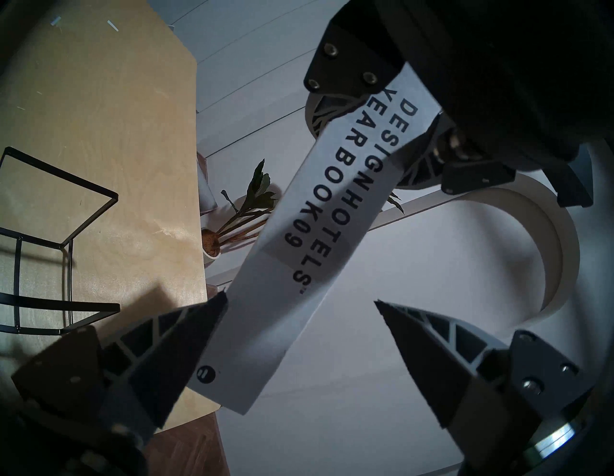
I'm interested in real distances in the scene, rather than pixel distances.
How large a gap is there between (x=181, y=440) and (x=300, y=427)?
584mm

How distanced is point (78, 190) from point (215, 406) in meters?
0.412

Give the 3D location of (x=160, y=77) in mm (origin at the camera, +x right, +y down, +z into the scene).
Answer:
(-409, -461, 572)

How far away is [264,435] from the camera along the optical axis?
1.086 m

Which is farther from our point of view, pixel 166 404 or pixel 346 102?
pixel 346 102

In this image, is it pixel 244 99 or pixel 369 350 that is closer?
pixel 369 350

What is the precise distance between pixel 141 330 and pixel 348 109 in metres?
0.117

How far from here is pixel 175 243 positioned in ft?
1.463

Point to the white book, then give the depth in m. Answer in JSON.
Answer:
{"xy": [298, 266], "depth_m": 0.119}

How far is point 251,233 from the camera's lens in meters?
1.491

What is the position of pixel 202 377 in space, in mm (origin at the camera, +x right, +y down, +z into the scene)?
(-54, 74, 115)

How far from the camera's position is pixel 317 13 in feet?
5.242

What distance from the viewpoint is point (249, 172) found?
1952 mm

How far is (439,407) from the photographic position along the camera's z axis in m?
0.069

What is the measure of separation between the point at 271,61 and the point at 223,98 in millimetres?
580

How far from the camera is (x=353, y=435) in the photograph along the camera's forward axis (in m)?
0.967

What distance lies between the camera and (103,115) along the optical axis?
1.165ft

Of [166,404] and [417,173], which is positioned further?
[417,173]
